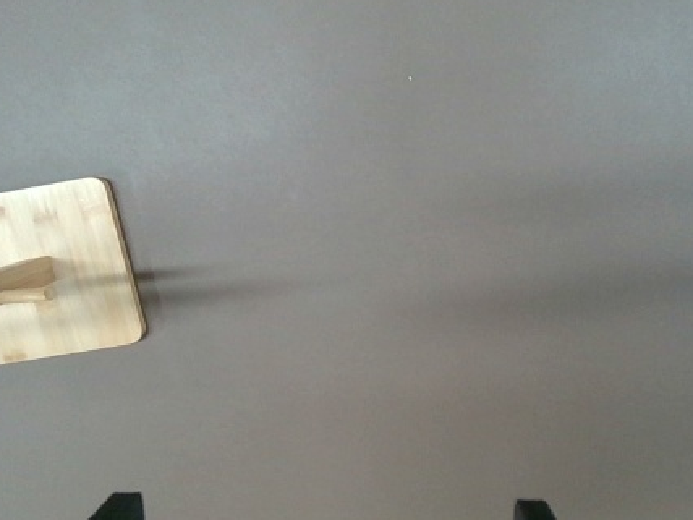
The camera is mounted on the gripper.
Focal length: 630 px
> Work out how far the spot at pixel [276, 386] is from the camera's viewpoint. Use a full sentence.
From the lens, the spot at pixel [276, 386] is about 0.624 m away.
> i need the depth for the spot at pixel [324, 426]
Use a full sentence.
From where the picture was taken, the spot at pixel [324, 426] is about 0.629 m away.
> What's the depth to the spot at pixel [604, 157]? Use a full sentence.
Relative to the camera, the spot at pixel [604, 157] sits at a depth of 0.575 m.
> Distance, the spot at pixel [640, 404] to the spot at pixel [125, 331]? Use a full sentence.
The actual distance between the spot at pixel [640, 404] and the spot at pixel [125, 331] is close to 0.516 m.
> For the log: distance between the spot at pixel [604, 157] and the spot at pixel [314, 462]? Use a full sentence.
The distance from the spot at pixel [604, 157] to the spot at pixel [314, 462] is 0.410 m.
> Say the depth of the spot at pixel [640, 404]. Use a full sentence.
The range from the camera to the spot at pixel [640, 404] is 0.615 m.
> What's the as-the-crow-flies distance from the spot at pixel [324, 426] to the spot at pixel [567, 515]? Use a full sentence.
The distance separating the spot at pixel [324, 426] and the spot at pixel [567, 515] is roughly 0.275 m.
